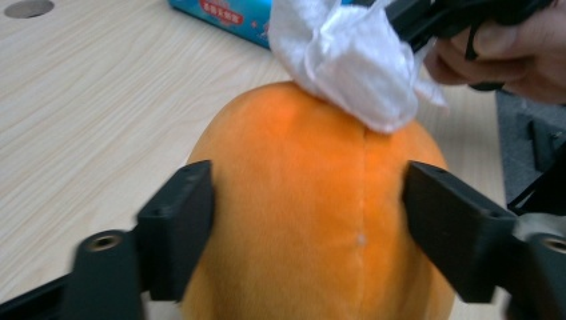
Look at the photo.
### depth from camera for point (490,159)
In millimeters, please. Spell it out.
Two hundred thirty-two millimetres.

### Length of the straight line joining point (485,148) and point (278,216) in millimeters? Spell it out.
Two hundred thirty-four millimetres.

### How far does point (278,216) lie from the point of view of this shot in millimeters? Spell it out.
Eighty millimetres.

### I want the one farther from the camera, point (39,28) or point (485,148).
Point (39,28).

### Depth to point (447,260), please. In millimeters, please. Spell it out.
Seventy-three millimetres.

